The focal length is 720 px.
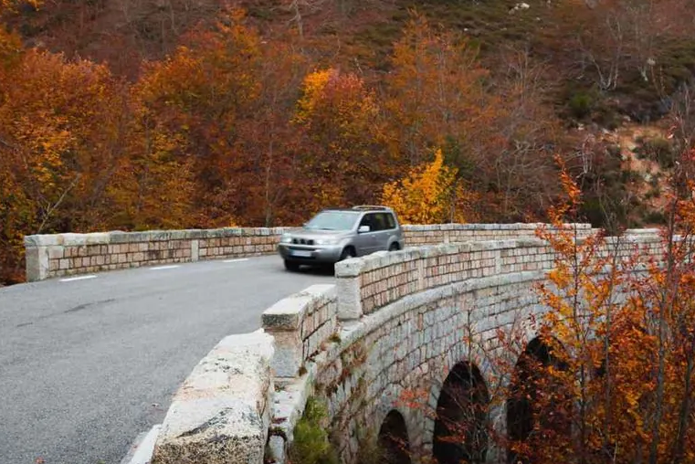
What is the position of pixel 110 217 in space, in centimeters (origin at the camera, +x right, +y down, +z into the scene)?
(-712, -46, 2210)

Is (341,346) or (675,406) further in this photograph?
(675,406)

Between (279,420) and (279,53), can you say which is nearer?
(279,420)

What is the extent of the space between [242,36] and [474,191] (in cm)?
1335

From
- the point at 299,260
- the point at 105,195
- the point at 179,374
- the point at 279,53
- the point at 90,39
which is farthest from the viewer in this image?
the point at 90,39

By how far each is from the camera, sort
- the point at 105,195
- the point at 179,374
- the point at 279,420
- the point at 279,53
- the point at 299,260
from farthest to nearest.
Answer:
1. the point at 279,53
2. the point at 105,195
3. the point at 299,260
4. the point at 179,374
5. the point at 279,420

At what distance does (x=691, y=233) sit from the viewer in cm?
1168

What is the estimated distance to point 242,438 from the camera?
324cm

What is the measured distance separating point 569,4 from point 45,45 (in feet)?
133

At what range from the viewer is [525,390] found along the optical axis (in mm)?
17733

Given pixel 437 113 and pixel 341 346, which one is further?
pixel 437 113

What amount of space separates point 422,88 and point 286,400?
1268 inches

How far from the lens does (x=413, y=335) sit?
1145 centimetres

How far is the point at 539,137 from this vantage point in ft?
127

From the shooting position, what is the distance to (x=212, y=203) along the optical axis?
2945cm

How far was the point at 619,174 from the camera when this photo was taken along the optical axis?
42058 millimetres

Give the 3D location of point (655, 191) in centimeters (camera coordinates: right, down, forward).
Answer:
(1817, -239, 4117)

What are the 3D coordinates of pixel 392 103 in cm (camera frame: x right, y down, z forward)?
(224, -641, 3530)

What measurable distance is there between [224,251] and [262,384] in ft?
52.7

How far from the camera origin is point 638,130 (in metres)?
46.1

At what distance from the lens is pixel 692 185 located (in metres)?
10.6

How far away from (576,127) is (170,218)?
100 feet

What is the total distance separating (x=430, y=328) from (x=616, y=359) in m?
5.49
